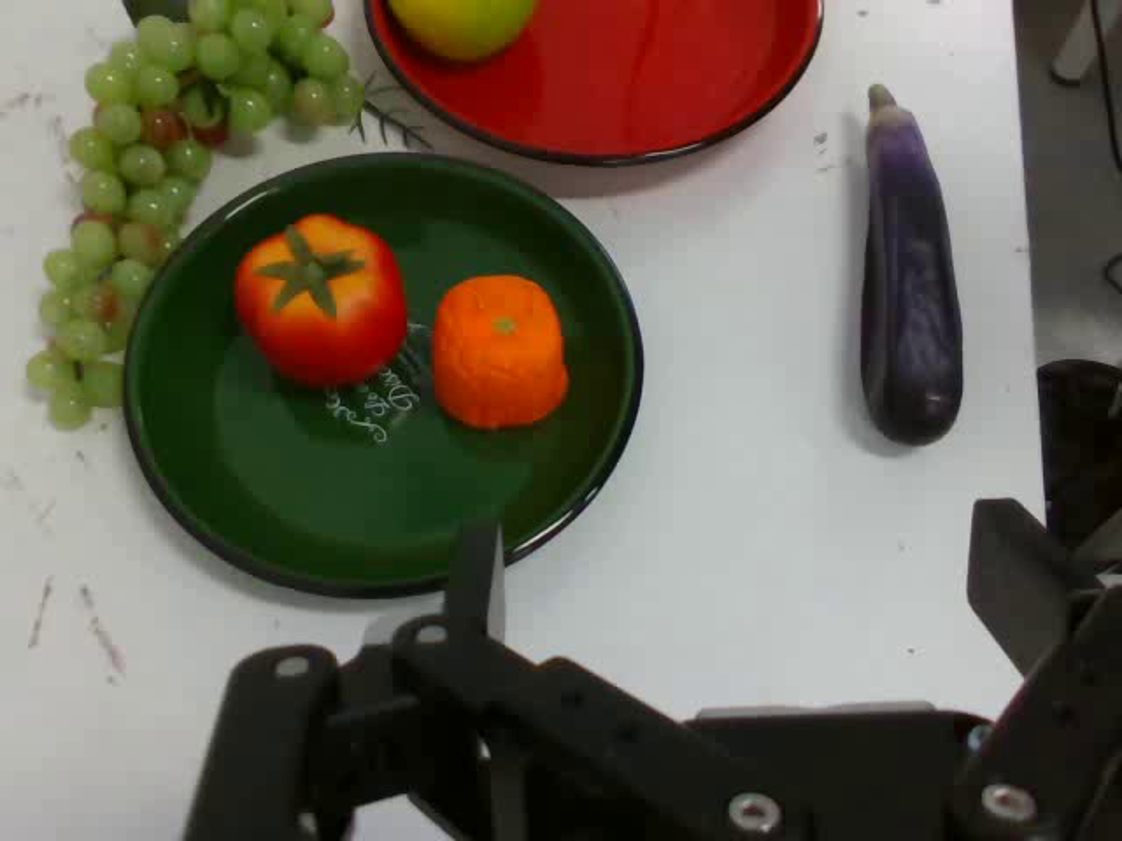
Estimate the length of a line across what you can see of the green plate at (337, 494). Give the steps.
Real size ≈ 22.0 cm
Endpoints: (138, 457), (625, 288)
Size in the image = √((625 - 138)² + (457 - 288)²) = 515 px
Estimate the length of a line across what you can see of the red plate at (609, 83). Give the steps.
Real size ≈ 19.7 cm
Endpoints: (400, 82), (796, 82)
Size in the image = 796 - 400 = 396 px
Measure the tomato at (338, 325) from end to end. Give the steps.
Real size ≈ 7.0 cm
Endpoints: (284, 233), (369, 376)
Size in the image = √((369 - 284)² + (376 - 233)²) = 166 px
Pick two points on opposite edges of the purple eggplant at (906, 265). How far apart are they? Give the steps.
Real size ≈ 3.8 cm
Endpoints: (866, 265), (952, 265)
Size in the image = 952 - 866 = 86 px
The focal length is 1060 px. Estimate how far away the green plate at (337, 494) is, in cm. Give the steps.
Distance = focal length × real size / size in the image = 1060 × 22.0 / 515 = 45.3 cm
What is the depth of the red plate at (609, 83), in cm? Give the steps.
Distance = focal length × real size / size in the image = 1060 × 19.7 / 396 = 52.7 cm
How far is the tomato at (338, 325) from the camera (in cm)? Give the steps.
Distance = focal length × real size / size in the image = 1060 × 7.0 / 166 = 44.7 cm
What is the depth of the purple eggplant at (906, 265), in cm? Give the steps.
Distance = focal length × real size / size in the image = 1060 × 3.8 / 86 = 46.8 cm
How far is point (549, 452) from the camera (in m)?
0.471
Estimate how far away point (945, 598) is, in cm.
45.1
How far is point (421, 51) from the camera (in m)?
0.565
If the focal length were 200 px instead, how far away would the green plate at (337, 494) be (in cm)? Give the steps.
Distance = focal length × real size / size in the image = 200 × 22.0 / 515 = 8.5 cm
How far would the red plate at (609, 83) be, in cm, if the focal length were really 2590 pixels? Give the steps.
Distance = focal length × real size / size in the image = 2590 × 19.7 / 396 = 128.8 cm
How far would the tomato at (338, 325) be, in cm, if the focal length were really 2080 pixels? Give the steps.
Distance = focal length × real size / size in the image = 2080 × 7.0 / 166 = 87.7 cm
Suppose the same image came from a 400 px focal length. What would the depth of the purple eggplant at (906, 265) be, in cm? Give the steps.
Distance = focal length × real size / size in the image = 400 × 3.8 / 86 = 17.7 cm
